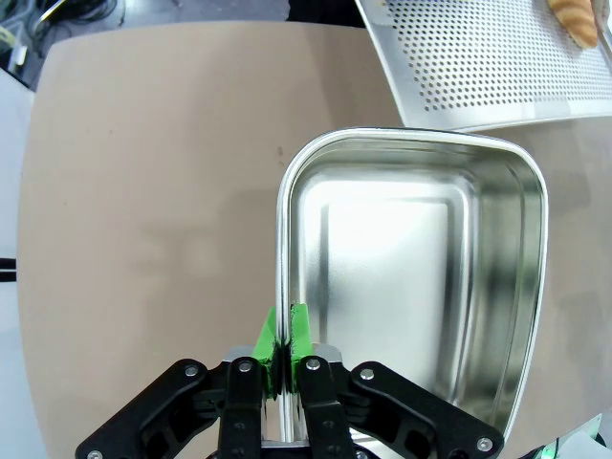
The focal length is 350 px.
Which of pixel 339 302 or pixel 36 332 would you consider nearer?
pixel 339 302

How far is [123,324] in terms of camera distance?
322 mm

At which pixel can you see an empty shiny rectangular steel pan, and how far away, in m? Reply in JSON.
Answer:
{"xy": [410, 277], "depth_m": 0.222}

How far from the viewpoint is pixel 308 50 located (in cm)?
36.3

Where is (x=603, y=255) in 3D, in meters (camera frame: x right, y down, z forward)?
(0.481, 0.034, 0.412)

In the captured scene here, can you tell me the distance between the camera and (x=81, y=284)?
1.041 ft

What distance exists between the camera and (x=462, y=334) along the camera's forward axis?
22.5 centimetres

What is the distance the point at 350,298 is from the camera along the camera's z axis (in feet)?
0.715

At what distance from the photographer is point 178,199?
0.337 m

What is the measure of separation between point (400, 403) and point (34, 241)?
0.404 m

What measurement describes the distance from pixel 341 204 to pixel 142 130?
25.1 centimetres

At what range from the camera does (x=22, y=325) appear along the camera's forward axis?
303 millimetres

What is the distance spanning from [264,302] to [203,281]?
0.214 ft

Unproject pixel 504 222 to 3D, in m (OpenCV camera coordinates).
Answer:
(0.126, -0.008, 0.196)

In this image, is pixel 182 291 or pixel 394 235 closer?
pixel 394 235

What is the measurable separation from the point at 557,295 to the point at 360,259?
368mm

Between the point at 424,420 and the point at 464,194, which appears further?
the point at 464,194

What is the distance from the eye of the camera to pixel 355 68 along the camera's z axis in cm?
36.9
